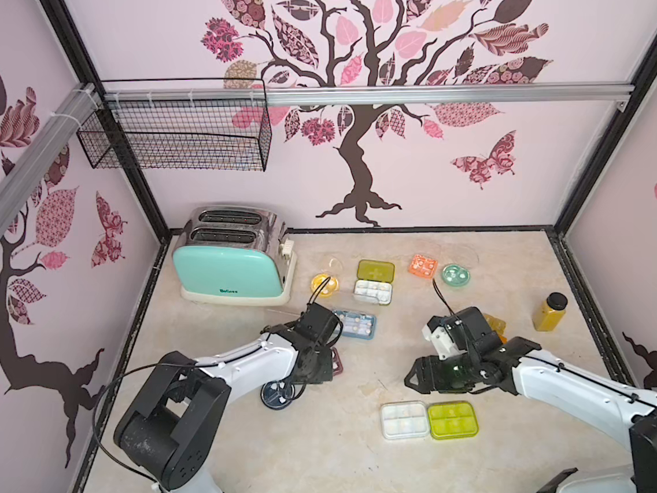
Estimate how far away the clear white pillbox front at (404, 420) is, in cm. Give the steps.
True span ≈ 9.8 cm
Edges: (380, 420), (427, 420)
Span in the image = 427 - 380 = 47 px
Focal length ≈ 420 px
Depth = focal length × true span / span in the image = 420 × 9.8 / 47 = 87.6 cm
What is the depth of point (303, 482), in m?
0.81
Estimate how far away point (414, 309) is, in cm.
106.6
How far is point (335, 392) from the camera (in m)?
0.92
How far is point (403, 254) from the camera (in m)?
1.18
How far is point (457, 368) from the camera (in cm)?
74.3
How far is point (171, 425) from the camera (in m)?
0.48
